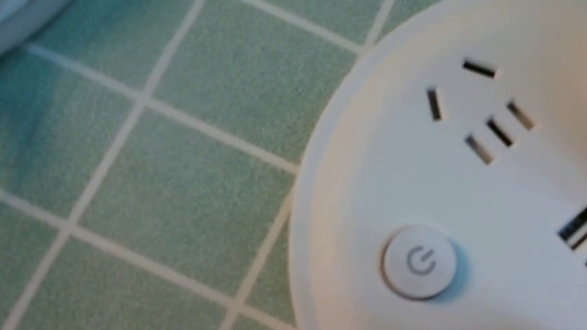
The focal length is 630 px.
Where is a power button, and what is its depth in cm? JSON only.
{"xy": [420, 263], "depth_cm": 12.8}
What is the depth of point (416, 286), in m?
0.13
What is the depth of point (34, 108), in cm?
16.1
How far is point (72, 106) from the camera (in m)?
0.16
